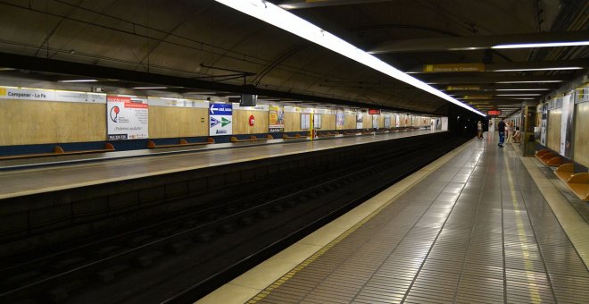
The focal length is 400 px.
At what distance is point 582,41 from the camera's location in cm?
709

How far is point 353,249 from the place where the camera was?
448 centimetres

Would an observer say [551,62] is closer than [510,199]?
No

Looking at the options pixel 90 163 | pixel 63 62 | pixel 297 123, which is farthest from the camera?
pixel 297 123

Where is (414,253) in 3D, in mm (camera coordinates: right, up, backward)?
(1316, -1111, -4352)

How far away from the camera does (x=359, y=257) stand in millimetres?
4219

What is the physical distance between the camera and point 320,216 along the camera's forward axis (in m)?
8.69

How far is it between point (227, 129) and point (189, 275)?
47.0ft

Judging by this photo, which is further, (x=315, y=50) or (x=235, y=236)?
(x=315, y=50)

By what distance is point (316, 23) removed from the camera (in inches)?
260

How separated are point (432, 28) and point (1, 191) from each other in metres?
12.6

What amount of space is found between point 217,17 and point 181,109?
464 cm

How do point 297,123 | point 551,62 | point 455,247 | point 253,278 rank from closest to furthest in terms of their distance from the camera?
point 253,278
point 455,247
point 551,62
point 297,123

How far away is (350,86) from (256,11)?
2007 cm

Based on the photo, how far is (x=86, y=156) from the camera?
12.4m

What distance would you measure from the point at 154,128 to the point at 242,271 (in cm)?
1106

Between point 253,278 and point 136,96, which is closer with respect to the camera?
point 253,278

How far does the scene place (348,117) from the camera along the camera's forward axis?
34219mm

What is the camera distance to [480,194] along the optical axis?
7.93 meters

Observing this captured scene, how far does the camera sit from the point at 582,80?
32.8 feet

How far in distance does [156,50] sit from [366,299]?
12.8 m

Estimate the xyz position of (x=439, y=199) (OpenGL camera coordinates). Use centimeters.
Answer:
(268, -88, -734)

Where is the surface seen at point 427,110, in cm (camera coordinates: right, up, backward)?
(1882, 585, -5597)
